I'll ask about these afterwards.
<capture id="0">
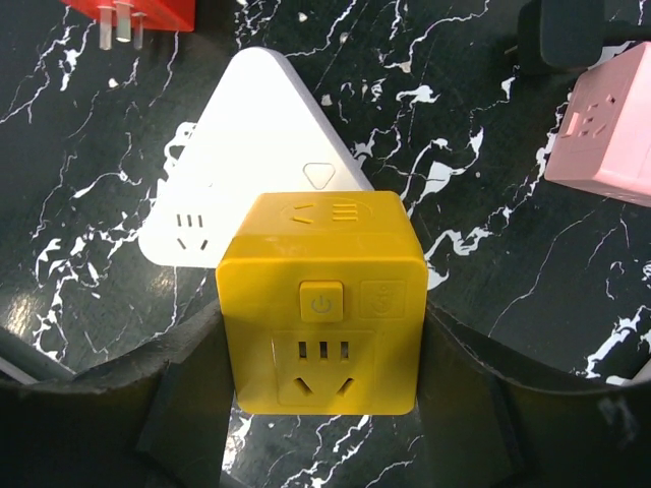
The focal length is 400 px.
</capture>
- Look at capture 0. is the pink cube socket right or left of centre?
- right
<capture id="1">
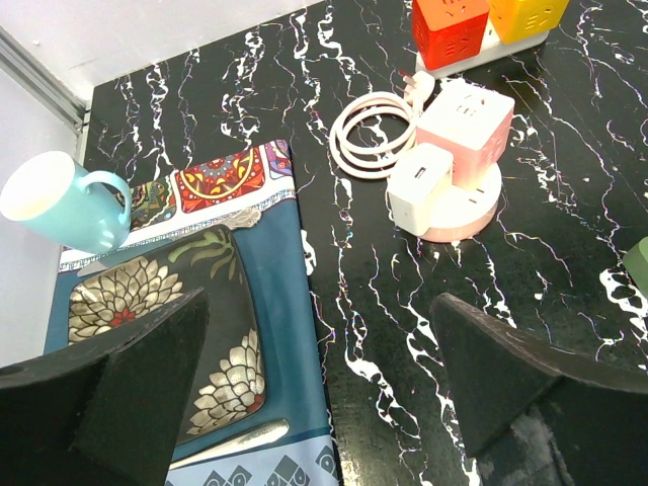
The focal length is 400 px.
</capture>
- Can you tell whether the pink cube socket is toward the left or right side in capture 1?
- right
